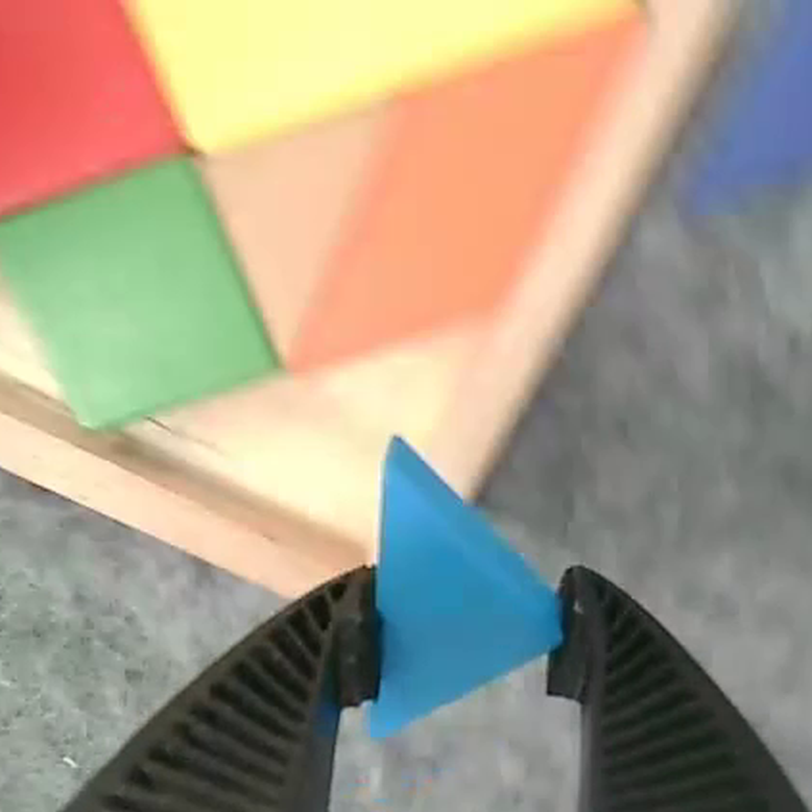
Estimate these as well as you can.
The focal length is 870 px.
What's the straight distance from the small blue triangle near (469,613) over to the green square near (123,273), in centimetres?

8.1

